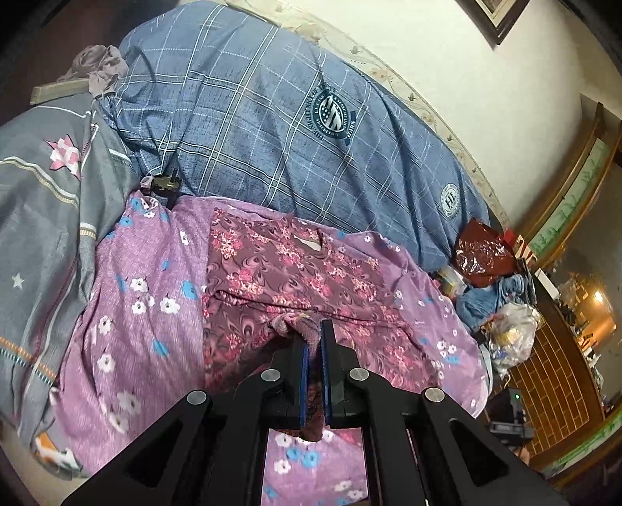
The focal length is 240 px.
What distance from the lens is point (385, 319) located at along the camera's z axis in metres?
0.47

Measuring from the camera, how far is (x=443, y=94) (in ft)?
2.56

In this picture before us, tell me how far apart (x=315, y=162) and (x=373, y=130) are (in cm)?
18.8

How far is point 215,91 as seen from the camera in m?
0.42

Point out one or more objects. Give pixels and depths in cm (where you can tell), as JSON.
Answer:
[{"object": "grey striped quilt", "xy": [44, 213]}, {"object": "blue plaid quilt", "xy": [271, 115], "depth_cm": 49.3}, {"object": "red packet", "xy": [483, 252], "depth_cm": 79.4}, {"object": "purple flowered sheet", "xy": [146, 295], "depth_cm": 25.5}]

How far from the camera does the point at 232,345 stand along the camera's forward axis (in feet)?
0.89

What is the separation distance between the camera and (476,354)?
1.836 feet

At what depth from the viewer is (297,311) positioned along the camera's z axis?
0.38 m

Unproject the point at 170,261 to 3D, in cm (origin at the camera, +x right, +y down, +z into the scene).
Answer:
(-20.5, 1.0, 31.9)

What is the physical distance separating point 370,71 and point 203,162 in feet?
2.15

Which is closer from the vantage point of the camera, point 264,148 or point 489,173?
point 264,148

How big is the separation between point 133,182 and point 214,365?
362 mm

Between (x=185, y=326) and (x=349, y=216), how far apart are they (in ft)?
1.70

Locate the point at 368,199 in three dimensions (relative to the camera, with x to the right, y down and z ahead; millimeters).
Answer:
(158, -148, 663)

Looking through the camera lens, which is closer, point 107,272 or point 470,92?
point 107,272

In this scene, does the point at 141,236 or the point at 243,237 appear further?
the point at 243,237

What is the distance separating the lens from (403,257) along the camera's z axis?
27.30 inches

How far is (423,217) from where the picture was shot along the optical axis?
76.0 centimetres
